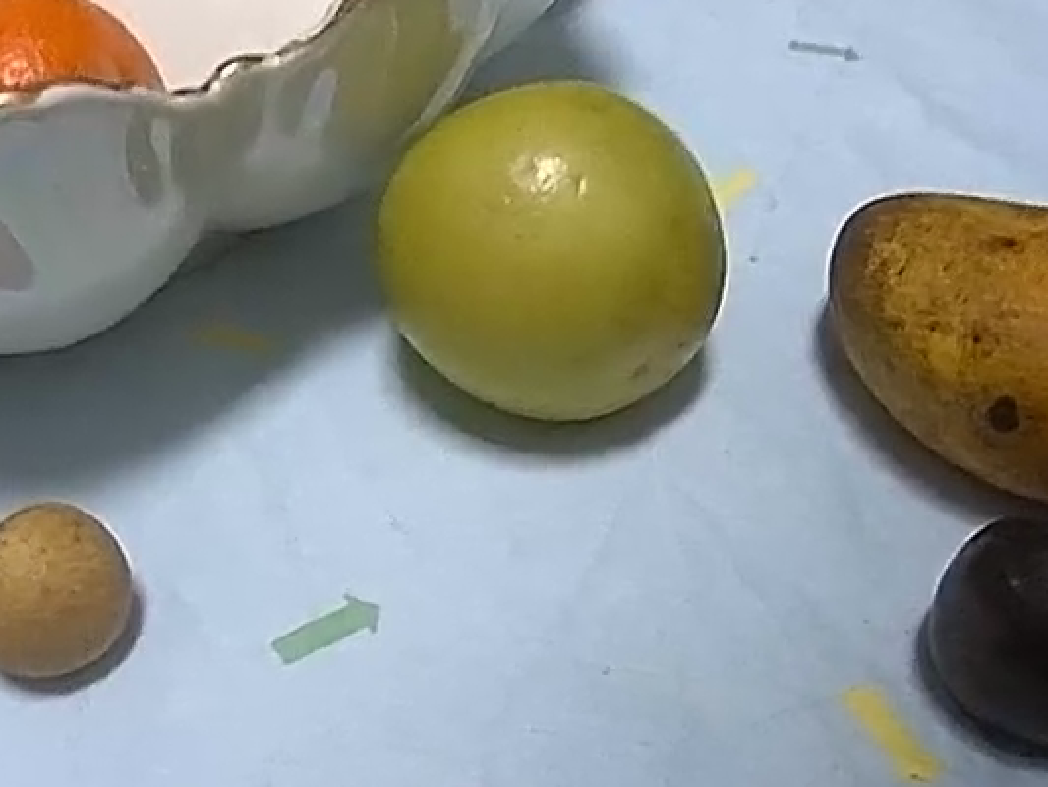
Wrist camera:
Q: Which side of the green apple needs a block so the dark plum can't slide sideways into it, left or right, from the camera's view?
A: right
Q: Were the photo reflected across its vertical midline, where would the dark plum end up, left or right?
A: left
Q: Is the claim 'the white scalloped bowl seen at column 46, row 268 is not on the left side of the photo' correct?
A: no
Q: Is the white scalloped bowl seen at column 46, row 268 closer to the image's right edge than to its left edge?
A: no
